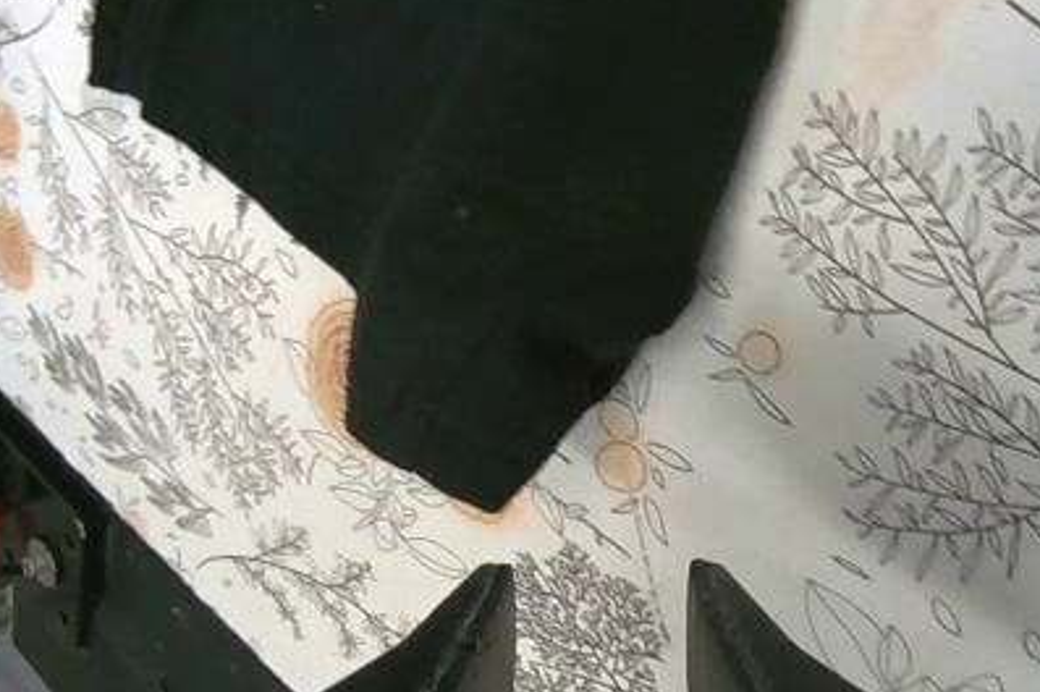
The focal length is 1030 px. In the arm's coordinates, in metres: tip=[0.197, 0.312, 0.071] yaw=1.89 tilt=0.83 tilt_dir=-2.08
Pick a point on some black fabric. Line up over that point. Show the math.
Black fabric: pixel (470, 43)
Spot straight below the gripper: (784, 486)
Offset right in the picture ≈ -0.055 m
Offset up in the picture ≈ 0.079 m
Picture right, in the arm's axes = (cos(yaw), sin(yaw)) = (cos(1.89), sin(1.89)) = (-0.314, 0.949)
Picture up, in the arm's axes = (-sin(yaw), cos(yaw)) = (-0.949, -0.314)
Move = offset right × picture right + offset up × picture up = -0.055 × (-0.314, 0.949) + 0.079 × (-0.949, -0.314) = (-0.058, -0.077) m
Goal = tip + move = (0.197, 0.312) + (-0.058, -0.077) = (0.139, 0.235) m
Length of the move = √((-0.058)² + (-0.077)²) = 0.096 m
Lined up before moving (within 0.02 m)? 0.096 ≥ 0.02, so no
